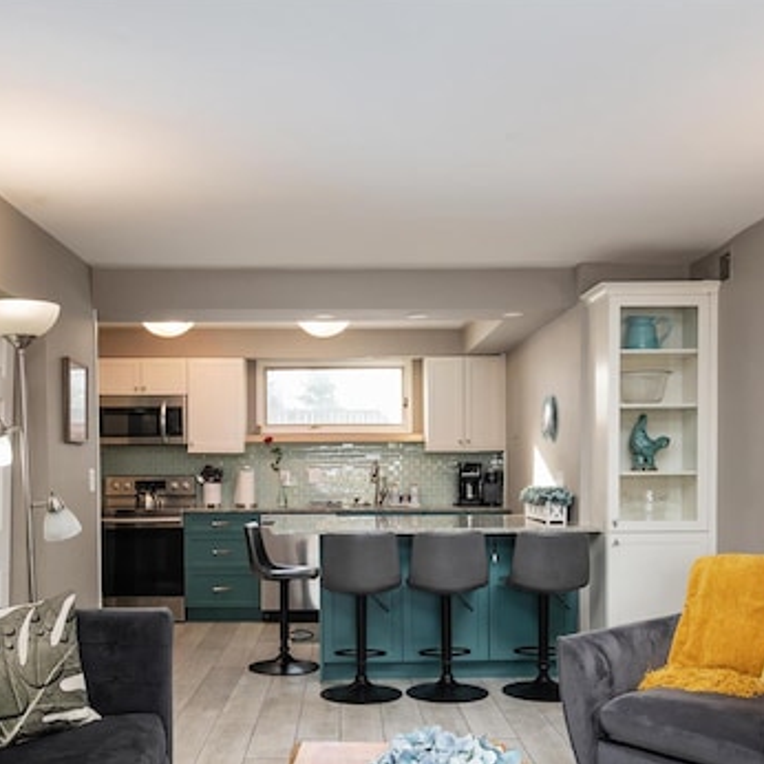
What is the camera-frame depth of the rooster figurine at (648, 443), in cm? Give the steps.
Opposite edges: (646, 414), (646, 472)
Actual span across the view ≈ 34.4 cm
Span in pixels = 472 - 414 = 58 px
Focal length ≈ 960 px
Distance from the camera = focal length × actual span / span in pixels = 960 × 34.4 / 58 = 569.4 cm
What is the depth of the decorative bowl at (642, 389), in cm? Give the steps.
Opposite edges: (620, 386), (667, 386)
Actual span across the view ≈ 27.5 cm
Span in pixels = 667 - 620 = 47 px
Distance from the camera = focal length × actual span / span in pixels = 960 × 27.5 / 47 = 561.7 cm
